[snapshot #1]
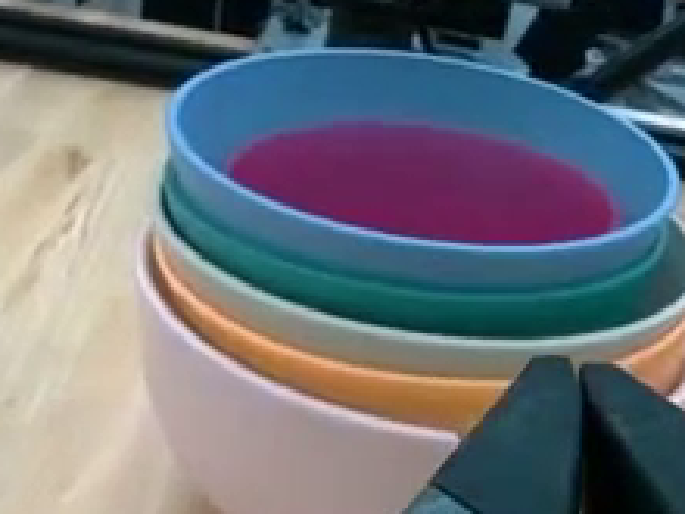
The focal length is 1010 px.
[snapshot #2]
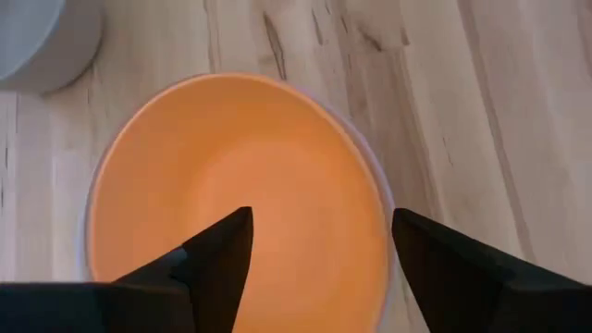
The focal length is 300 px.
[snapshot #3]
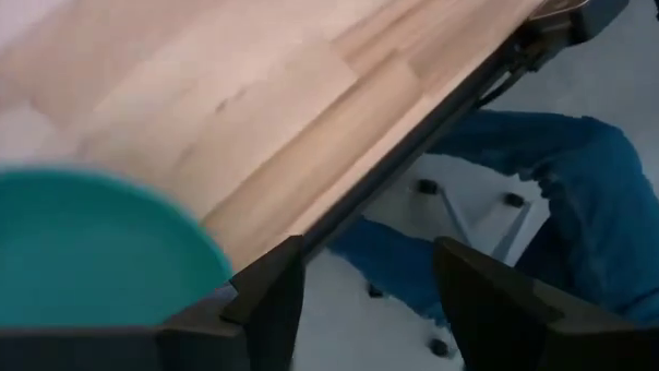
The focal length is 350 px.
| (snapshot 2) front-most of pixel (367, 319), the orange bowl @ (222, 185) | pixel (367, 319) |
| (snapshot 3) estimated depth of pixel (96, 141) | 205 millimeters |
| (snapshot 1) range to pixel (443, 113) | 362 millimeters |
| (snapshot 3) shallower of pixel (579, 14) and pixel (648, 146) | pixel (579, 14) |
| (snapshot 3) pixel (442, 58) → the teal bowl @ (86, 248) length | 269 millimeters |
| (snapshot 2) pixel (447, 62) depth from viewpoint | 242 millimeters |
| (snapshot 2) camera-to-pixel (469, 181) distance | 227 millimeters |
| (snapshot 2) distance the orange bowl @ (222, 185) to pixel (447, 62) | 205 millimeters |
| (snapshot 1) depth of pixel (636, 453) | 79 millimeters |
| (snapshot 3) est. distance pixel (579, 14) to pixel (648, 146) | 1797 millimeters |
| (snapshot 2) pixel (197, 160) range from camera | 219 millimeters |
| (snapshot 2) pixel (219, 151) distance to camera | 221 millimeters |
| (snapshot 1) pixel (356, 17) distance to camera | 718 millimeters |
